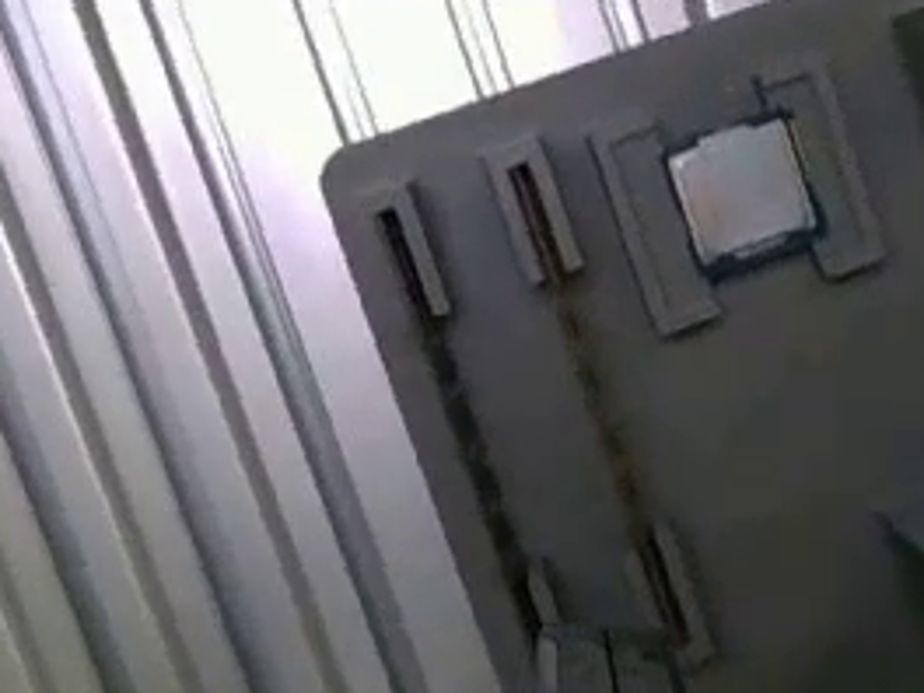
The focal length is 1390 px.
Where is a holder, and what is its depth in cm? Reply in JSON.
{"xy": [782, 463], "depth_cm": 37.9}
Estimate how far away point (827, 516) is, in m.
0.381
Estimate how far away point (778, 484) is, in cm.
38.0
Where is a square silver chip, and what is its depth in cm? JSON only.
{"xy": [736, 190], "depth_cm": 36.0}
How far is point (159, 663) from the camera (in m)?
0.392
